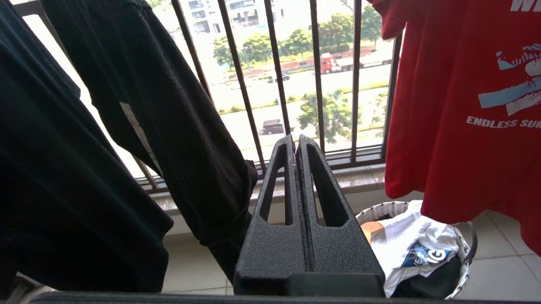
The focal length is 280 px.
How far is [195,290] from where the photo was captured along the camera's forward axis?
3.567 ft

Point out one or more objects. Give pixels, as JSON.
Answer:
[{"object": "white blue-printed T-shirt", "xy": [416, 249]}]
